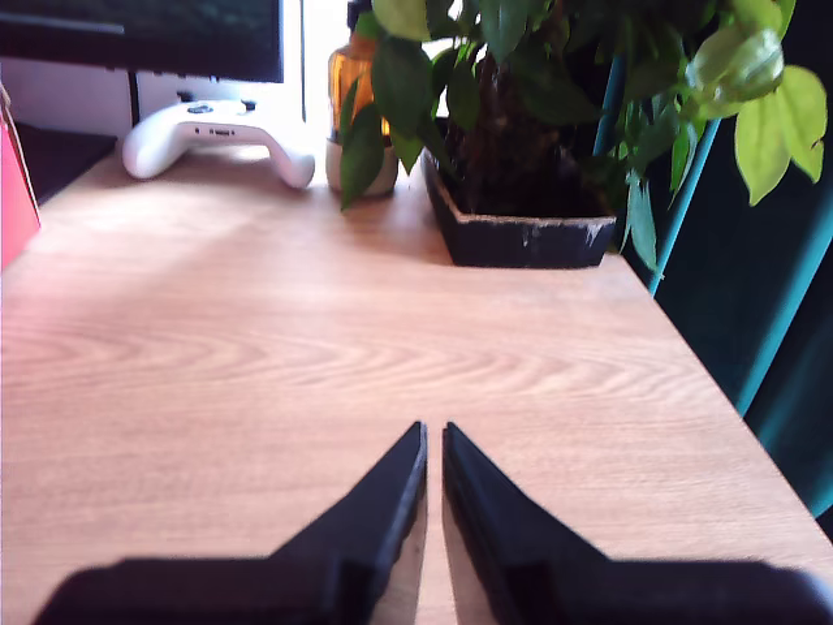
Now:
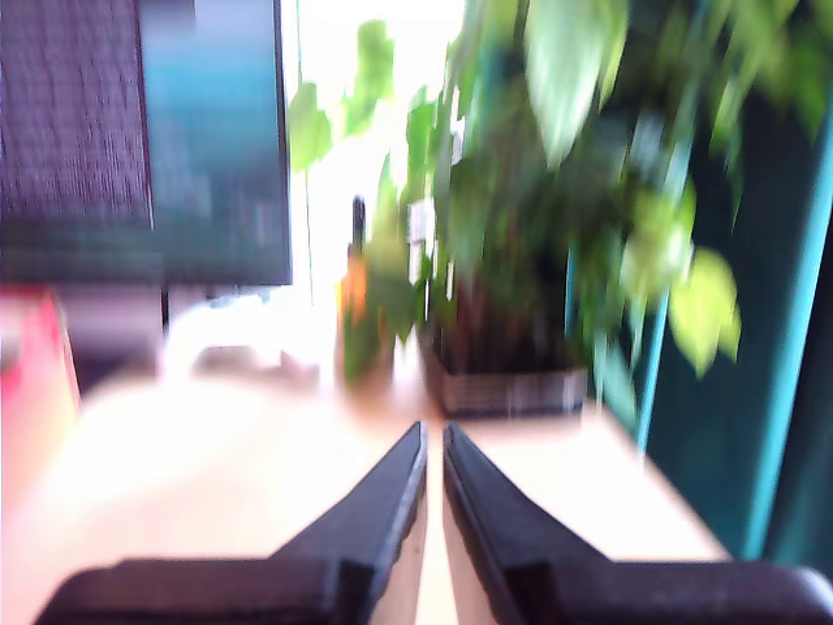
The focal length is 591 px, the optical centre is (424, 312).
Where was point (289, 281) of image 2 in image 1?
[278, 78]
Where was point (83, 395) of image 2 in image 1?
[42, 202]
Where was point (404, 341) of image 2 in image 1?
[409, 165]
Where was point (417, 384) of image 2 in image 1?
[421, 215]
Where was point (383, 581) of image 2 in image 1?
on the gripper
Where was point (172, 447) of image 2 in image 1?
[144, 260]
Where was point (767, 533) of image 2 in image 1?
[757, 394]
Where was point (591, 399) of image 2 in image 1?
[613, 245]
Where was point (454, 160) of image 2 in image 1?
out of view
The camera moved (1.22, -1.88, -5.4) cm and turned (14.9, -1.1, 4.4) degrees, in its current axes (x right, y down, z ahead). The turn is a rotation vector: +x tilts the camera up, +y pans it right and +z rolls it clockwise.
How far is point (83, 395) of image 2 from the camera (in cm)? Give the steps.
Same point in image 1: (42, 202)
Lens distortion: small
With the camera's turn undone = (42, 202) rotated by (-14.9, 1.1, -4.4) degrees = (59, 386)
Parallax in x = 59 - 83 = -24 px
Pixels from centre = 59 - 424 = -365 px
Depth = (focal length × move right - pixels from centre × move ahead) / parallax = (591 × 1.22 - (-365) × (-5.4)) / (-24) = (721.02 - 1971) / (-24) = -1249.98 / (-24) = 52.1 cm
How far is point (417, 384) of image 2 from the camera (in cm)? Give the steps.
Same point in image 1: (421, 215)
Lens distortion: small
With the camera's turn undone = (421, 215) rotated by (-14.9, 1.1, -4.4) degrees = (431, 370)
Parallax in x = 431 - 417 = 14 px
Pixels from centre = 431 - 424 = 7 px
Depth = (focal length × move right - pixels from centre × move ahead) / parallax = (591 × 1.22 - 7 × (-5.4)) / 14 = (721.02 - (-37.8)) / 14 = 758.82 / 14 = 54.2 cm
